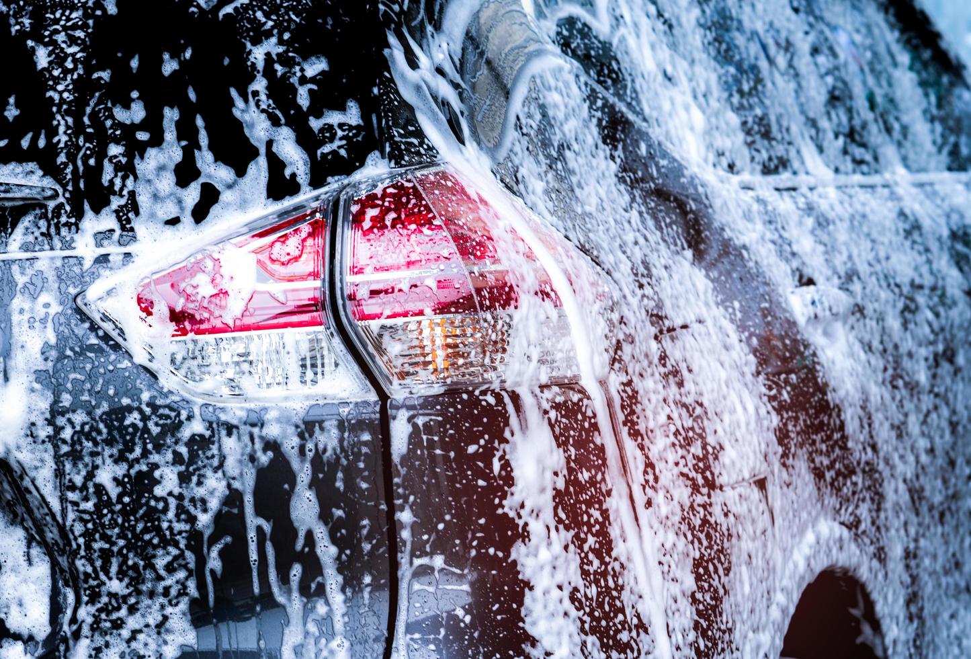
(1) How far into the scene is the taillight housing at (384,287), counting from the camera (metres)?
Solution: 1.32
